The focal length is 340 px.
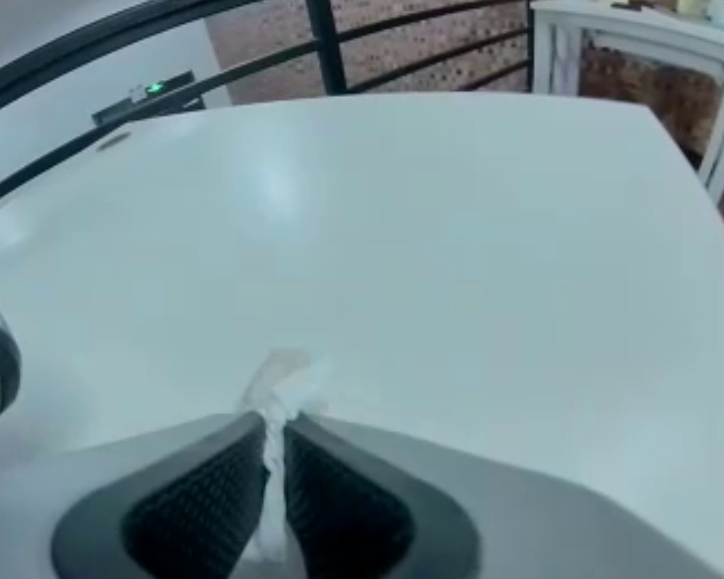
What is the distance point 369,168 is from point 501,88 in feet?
7.695

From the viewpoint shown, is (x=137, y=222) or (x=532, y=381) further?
(x=137, y=222)

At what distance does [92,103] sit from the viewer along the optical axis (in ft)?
11.180

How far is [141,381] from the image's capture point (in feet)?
0.459

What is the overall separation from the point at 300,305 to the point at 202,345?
5.3cm

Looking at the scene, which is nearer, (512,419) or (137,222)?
(512,419)

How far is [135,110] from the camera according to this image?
0.599 meters

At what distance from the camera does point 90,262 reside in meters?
0.208

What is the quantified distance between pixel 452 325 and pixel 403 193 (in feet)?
0.344

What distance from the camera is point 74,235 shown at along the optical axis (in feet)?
0.782

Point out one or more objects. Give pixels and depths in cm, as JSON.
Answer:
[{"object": "tissue", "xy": [282, 392], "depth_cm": 10.8}]

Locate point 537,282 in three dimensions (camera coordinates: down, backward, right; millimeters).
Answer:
(-2, -159, 83)

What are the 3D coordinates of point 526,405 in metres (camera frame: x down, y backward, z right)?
(0.043, -0.123, 0.061)

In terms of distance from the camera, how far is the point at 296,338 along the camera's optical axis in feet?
0.503

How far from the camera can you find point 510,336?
14.3 centimetres

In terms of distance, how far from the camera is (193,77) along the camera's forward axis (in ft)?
13.951

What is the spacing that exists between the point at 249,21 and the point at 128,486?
190.69 inches

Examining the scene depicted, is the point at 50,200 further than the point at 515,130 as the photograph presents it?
Yes
